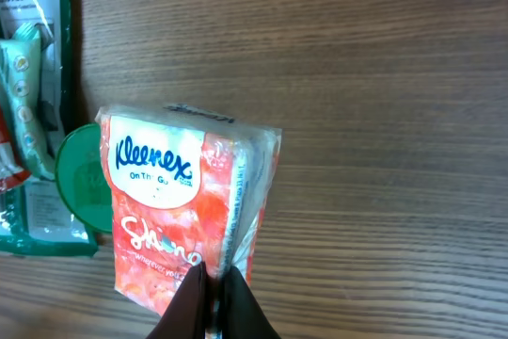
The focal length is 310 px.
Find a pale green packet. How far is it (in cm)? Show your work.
Position in the image: (17, 52)
Endpoints: (14, 33), (29, 170)
Apparent size = √((29 - 14)² + (170 - 33)²) = 138 px
Real size ≈ 10.6 cm
Depth = focal length · real size / apparent size = 310 · 10.6 / 138 = 23.8 cm
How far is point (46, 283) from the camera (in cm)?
32.2
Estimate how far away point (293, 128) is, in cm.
22.3
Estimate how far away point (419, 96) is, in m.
0.199
